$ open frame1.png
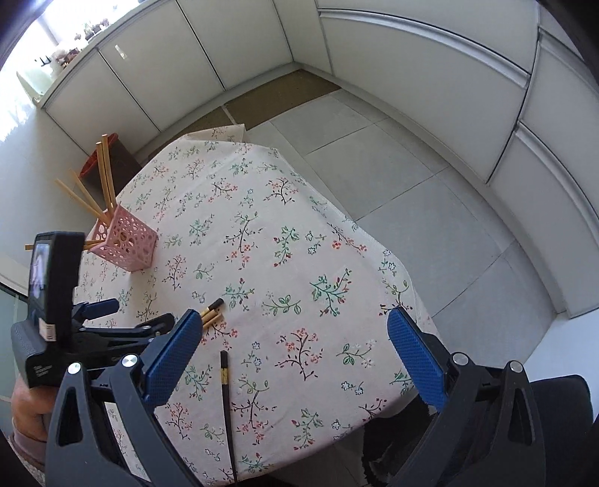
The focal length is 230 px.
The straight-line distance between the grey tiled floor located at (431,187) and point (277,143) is 0.538 m.
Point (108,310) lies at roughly 0.201 m from the camera.
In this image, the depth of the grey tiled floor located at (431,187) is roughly 0.552 m.
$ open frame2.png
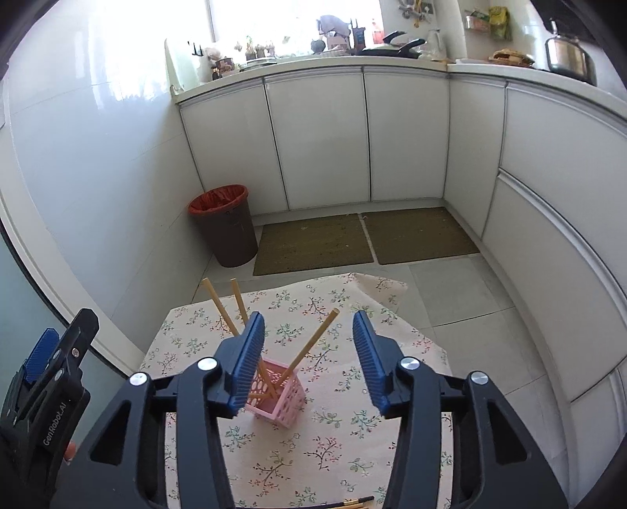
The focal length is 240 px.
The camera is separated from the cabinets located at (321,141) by 0.952 m.
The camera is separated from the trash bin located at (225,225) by 0.902 m.
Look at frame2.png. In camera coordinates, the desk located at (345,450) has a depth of 0.266 m.
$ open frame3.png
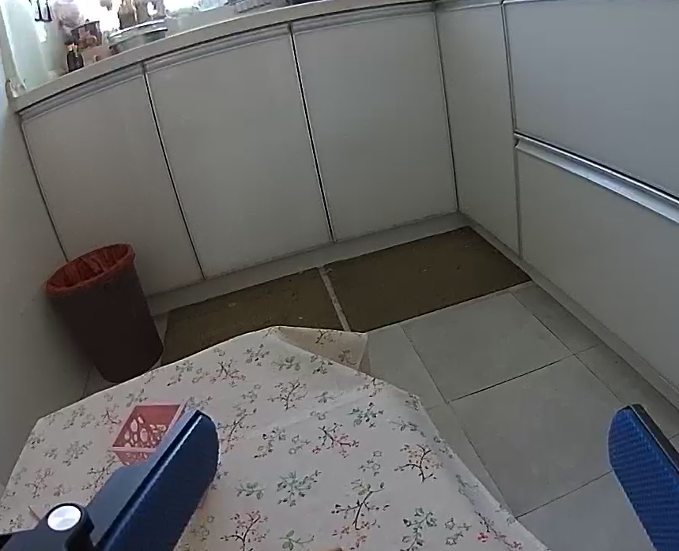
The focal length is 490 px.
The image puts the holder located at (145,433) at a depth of 0.513 m.
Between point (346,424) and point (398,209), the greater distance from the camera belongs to point (398,209).
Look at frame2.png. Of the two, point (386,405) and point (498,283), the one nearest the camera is point (386,405).
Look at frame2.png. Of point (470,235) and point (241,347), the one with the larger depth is point (470,235).
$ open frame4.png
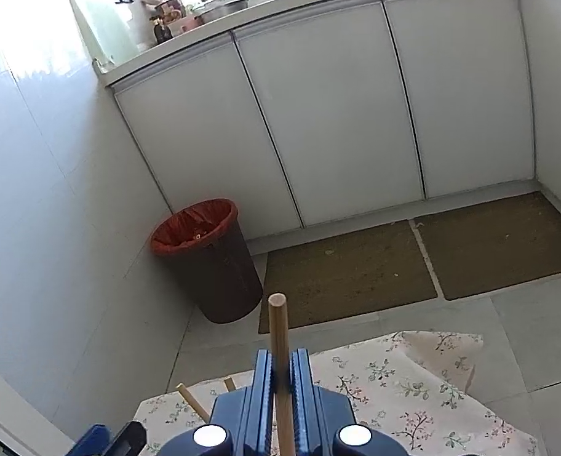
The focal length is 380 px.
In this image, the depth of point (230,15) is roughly 0.885 m.
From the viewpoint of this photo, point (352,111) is 1.017 m away.
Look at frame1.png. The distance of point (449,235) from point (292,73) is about 1.163 m.
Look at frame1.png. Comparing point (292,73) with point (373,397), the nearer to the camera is point (373,397).
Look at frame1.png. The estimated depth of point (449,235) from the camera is 0.488 m.
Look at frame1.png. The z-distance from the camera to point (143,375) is 0.057 m.
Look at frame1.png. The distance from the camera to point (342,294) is 0.241 m.
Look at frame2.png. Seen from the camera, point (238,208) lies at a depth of 0.892 m.
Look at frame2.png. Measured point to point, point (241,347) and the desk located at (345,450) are 0.311 m apart.
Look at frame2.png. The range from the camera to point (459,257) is 0.884 m.
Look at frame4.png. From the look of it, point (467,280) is 0.925 m from the camera.
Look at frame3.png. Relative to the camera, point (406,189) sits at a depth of 1.439 m.
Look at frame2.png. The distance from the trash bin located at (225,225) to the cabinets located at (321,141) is 0.536 m.
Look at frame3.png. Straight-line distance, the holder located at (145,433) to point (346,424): 0.241 m.
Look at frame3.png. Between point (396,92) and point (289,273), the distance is 0.635 m.
